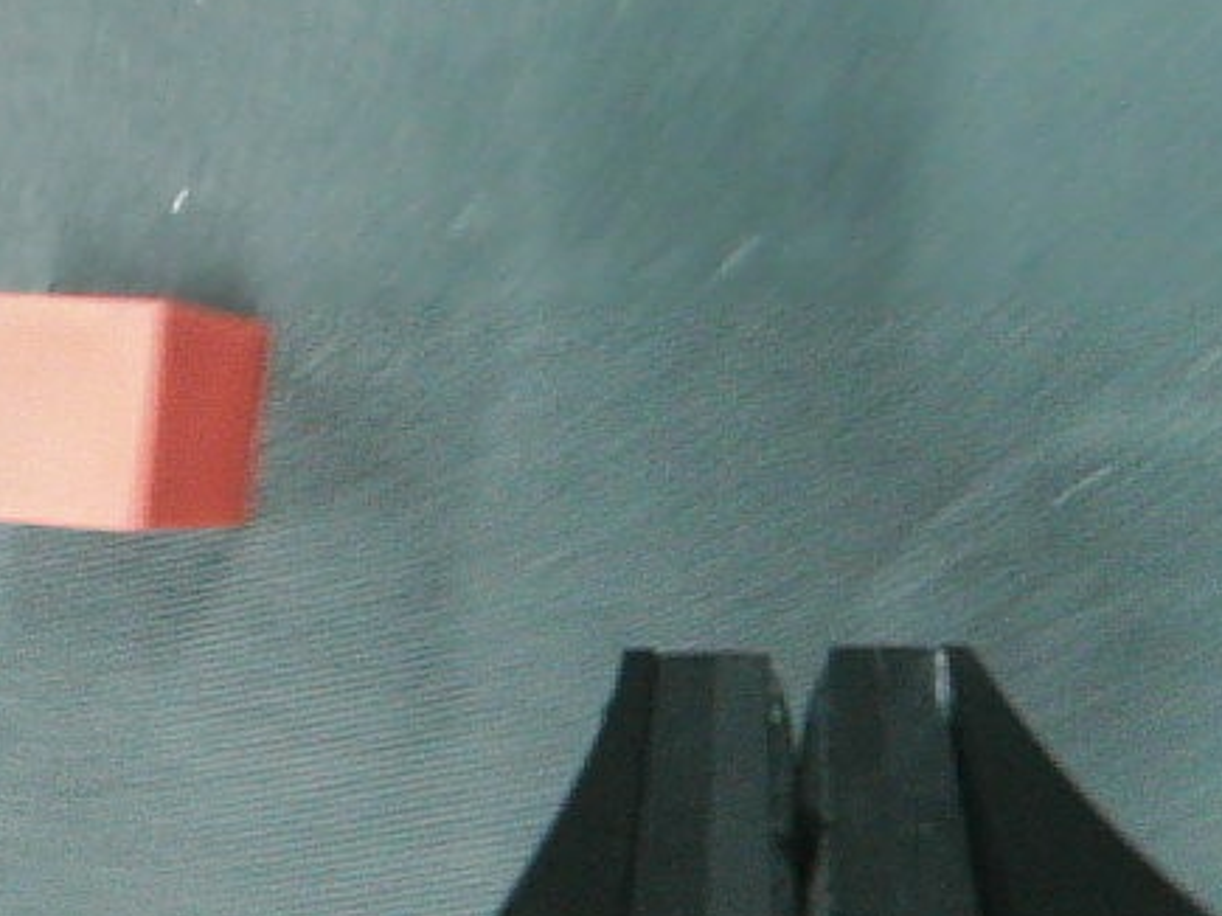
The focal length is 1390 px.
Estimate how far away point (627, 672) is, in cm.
11.1
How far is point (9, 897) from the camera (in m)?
0.242
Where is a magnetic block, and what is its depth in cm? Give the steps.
Pixel: (88, 408)
Edge pixels: (85, 526), (106, 296)
Span in pixels = √((106 - 85)² + (526 - 296)²) = 231 px
True span ≈ 3.5 cm
Depth = focal length × true span / span in pixels = 1390 × 3.5 / 231 = 21.1 cm
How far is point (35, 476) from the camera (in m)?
0.211
